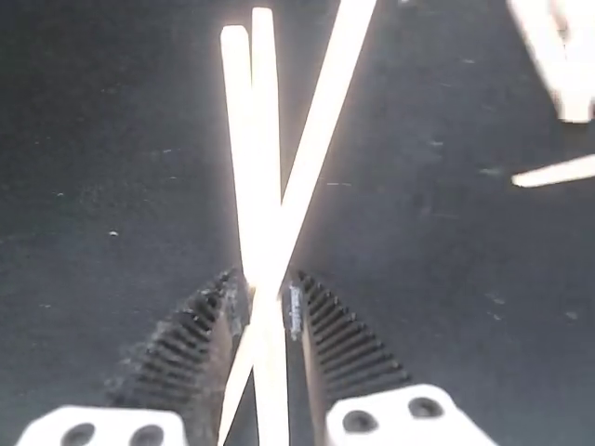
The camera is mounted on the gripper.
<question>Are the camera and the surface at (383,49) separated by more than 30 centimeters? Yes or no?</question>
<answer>no</answer>
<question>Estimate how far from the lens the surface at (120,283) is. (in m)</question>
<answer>around 0.162 meters</answer>
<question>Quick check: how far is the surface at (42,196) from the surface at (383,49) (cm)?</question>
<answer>around 13.0 centimeters</answer>
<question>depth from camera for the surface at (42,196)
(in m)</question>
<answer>around 0.148 meters</answer>
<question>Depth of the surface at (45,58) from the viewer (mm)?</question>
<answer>around 135 millimeters</answer>
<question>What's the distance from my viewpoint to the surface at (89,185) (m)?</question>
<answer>around 0.149 meters</answer>
